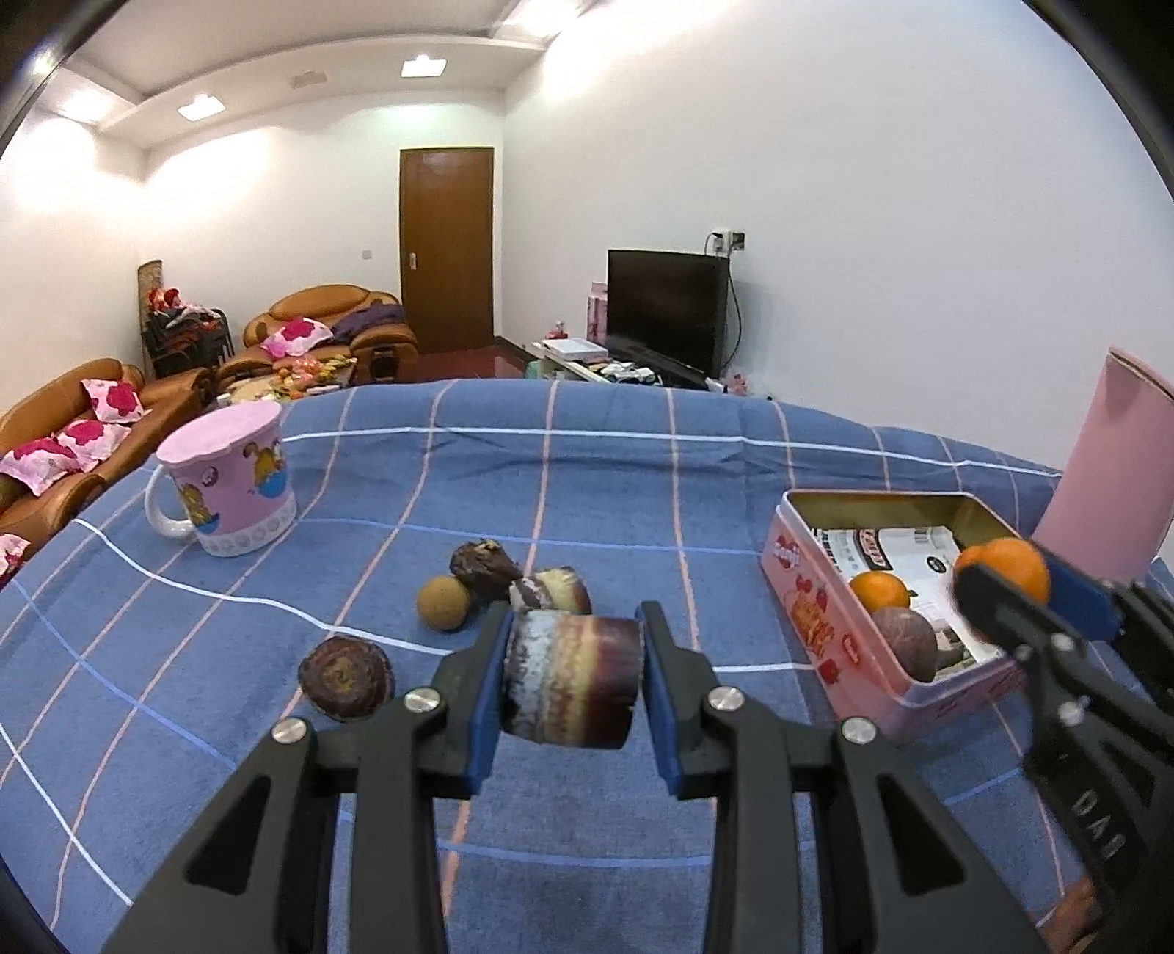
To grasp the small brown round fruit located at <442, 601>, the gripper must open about 0.03 m.
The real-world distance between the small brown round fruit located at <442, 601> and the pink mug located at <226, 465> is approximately 0.17 m.
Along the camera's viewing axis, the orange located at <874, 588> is 0.20 m out.
